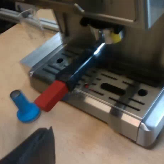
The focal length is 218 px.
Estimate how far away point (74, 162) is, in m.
0.392
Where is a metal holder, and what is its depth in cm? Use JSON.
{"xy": [102, 39], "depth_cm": 35.6}
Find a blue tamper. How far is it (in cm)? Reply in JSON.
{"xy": [24, 107], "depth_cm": 45.7}
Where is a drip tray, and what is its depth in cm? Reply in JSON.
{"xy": [120, 92], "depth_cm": 42.1}
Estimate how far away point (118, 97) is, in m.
0.406
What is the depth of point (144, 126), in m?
0.357
